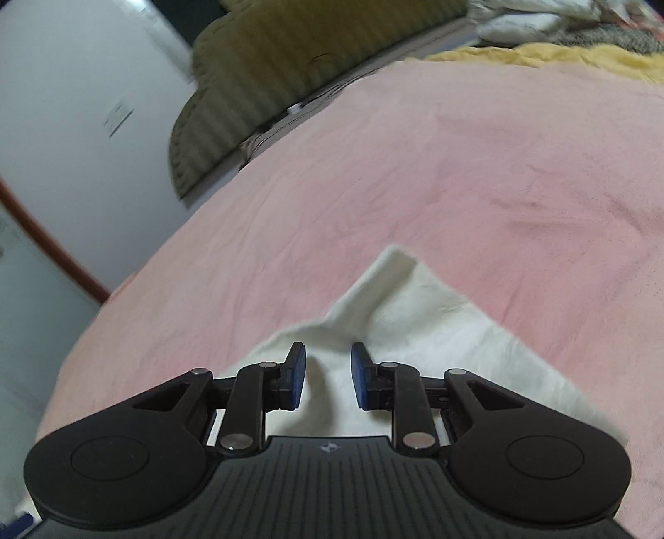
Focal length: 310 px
### What distance is the headboard at 290,54 from the camera at? Give it in cm. Format: JSON
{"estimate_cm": 102}

### How far does the camera sit from the surface at 364,138? Give it in cm. Format: JSON
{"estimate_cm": 31}

### How far away from the viewer does the surface at 117,174 sit? Give it in cm. Format: JSON
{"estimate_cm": 112}

### What depth would a depth sensor at the camera report for the surface at 173,336? Give it in cm. Format: JSON
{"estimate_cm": 30}

### How much distance lies between the surface at 117,174 and the headboard at 290,54, point to point? Give it in cm. Format: JSON
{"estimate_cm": 96}

